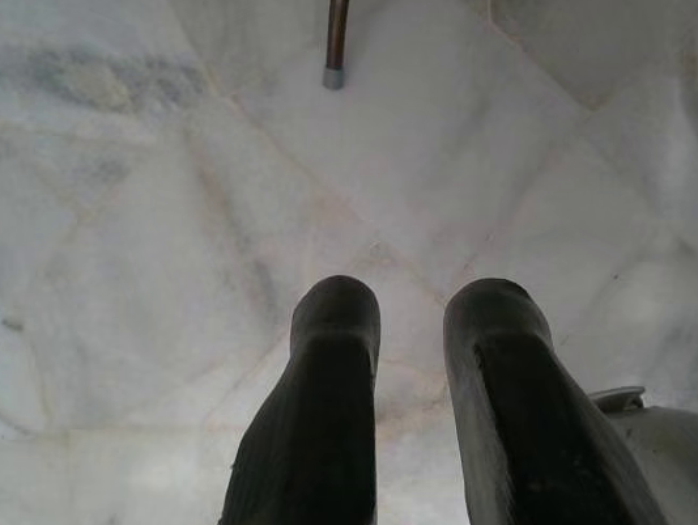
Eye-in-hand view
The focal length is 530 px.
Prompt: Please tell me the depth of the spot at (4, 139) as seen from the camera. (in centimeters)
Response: 73.1 centimeters

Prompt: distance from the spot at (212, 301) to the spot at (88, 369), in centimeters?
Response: 19.5 centimeters

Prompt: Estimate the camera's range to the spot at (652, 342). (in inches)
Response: 22.8 inches

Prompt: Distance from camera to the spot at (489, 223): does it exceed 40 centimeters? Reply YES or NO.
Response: YES

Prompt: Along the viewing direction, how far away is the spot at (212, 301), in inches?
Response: 26.4 inches

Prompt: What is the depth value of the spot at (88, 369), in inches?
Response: 27.6 inches

